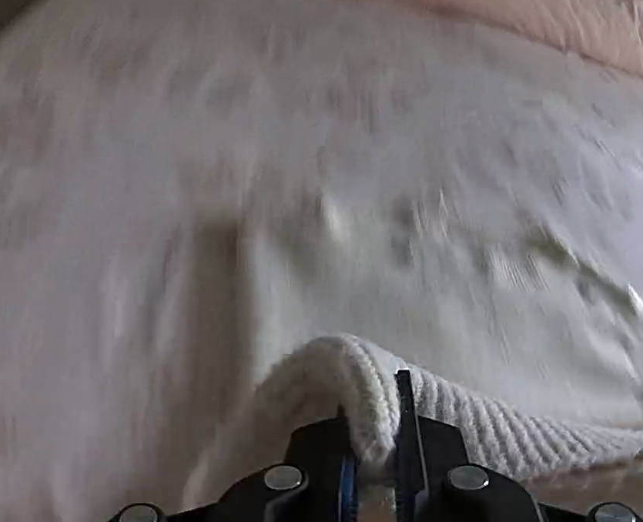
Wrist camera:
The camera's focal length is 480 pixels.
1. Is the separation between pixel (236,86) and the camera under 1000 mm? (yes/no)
Yes.
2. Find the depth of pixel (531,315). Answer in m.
0.426 m from the camera.
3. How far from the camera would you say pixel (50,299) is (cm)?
I'd say 32.4 cm.
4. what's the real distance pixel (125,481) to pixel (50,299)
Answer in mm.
About 151 mm, straight-line.
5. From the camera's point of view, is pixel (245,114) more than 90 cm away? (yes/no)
No.
